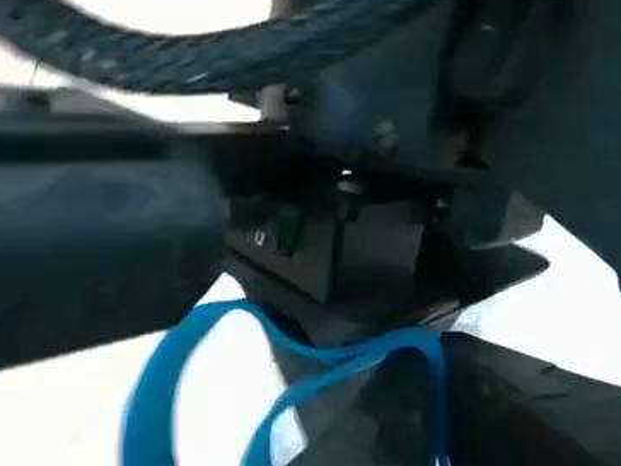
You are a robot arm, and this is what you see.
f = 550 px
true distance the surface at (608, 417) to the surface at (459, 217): 2 in
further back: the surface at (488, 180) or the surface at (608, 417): the surface at (488, 180)
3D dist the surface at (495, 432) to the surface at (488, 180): 2 in
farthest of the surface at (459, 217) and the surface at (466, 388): the surface at (459, 217)
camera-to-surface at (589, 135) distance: 3 in
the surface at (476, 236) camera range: 4 in
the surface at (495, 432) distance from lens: 3 in
